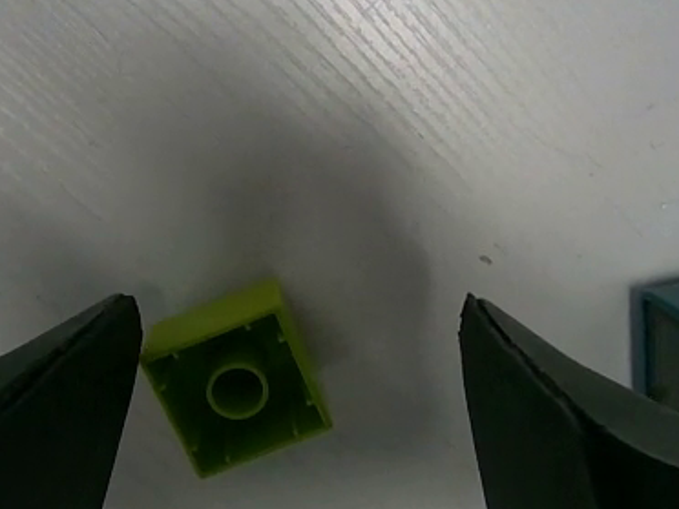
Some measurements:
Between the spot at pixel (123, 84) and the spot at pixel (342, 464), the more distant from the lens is the spot at pixel (342, 464).
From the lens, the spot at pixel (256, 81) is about 15.6 centimetres away.
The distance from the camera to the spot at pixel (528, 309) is 18.0 centimetres.
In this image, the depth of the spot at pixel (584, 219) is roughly 17.4 centimetres.
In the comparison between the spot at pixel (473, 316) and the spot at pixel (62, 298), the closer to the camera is the spot at pixel (473, 316).
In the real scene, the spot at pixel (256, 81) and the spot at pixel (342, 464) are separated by 9.9 centimetres, point to point.
